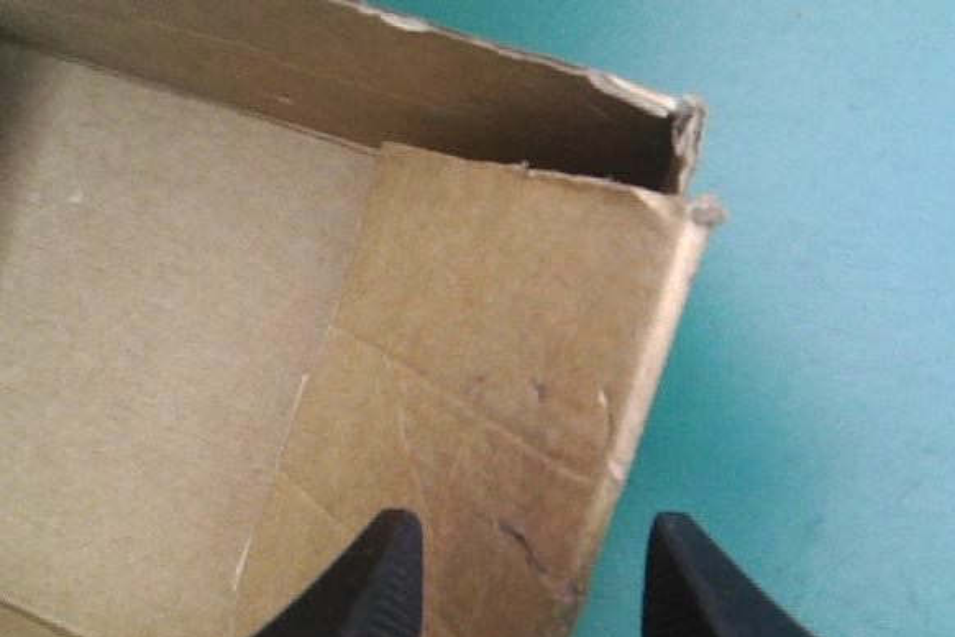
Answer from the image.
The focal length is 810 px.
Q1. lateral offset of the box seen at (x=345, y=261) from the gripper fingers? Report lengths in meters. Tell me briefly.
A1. About 0.054 m to the left.

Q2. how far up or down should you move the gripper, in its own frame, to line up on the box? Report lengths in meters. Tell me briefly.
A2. Just 0.015 m up.

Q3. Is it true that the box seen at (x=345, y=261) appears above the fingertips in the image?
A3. Yes.

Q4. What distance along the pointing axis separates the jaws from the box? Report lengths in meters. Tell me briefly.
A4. 0.128 m from the fingertips.

